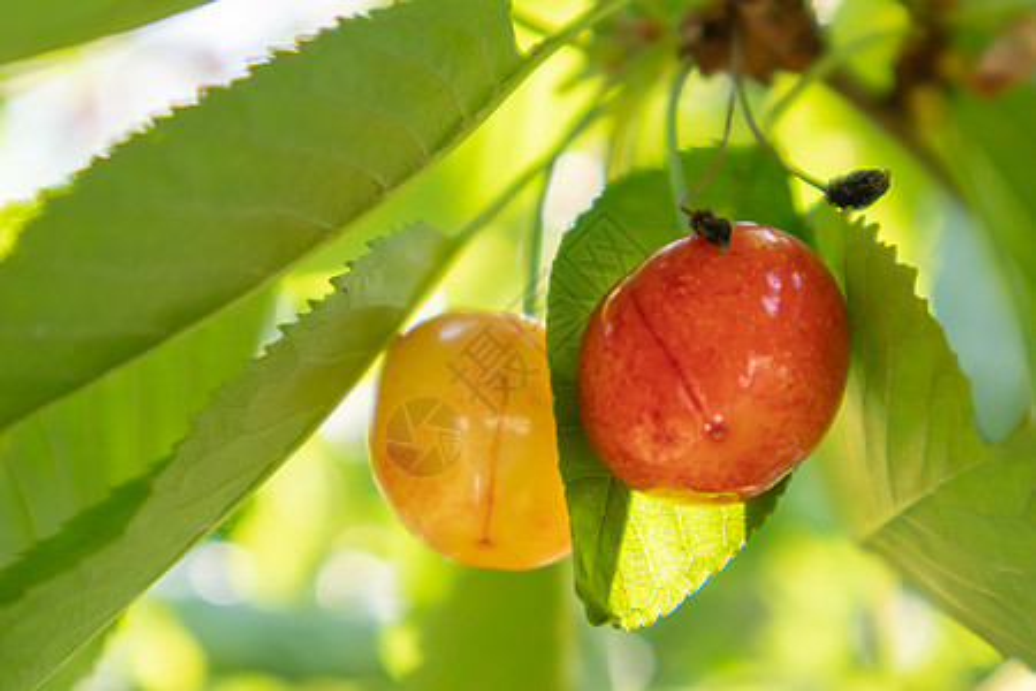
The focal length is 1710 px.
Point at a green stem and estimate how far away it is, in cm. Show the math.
Pixel: (675, 134)
Edges: (678, 222), (682, 61)
Span in pixels = √((682 − 678)² + (222 − 61)²) = 161 px
Actual span ≈ 1.5 cm
Distance = focal length × actual span ÷ span in pixels = 1710 × 1.5 ÷ 161 = 15.9 cm
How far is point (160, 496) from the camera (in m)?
0.127
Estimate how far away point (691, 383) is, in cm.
13.0
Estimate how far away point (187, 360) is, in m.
0.171
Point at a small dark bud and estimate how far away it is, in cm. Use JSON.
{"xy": [857, 190], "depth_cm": 13.4}
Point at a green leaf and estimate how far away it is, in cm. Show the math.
Pixel: (599, 505)
Edges: (627, 625), (659, 173)
Span in pixels = √((659 − 627)² + (625 − 173)²) = 453 px
Actual span ≈ 3.7 cm
Distance = focal length × actual span ÷ span in pixels = 1710 × 3.7 ÷ 453 = 14.0 cm
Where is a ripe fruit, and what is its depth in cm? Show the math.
Pixel: (714, 367)
Edges: (611, 471), (818, 261)
Span in pixels = √((818 − 611)² + (471 − 261)²) = 295 px
Actual span ≈ 2.2 cm
Distance = focal length × actual span ÷ span in pixels = 1710 × 2.2 ÷ 295 = 12.8 cm
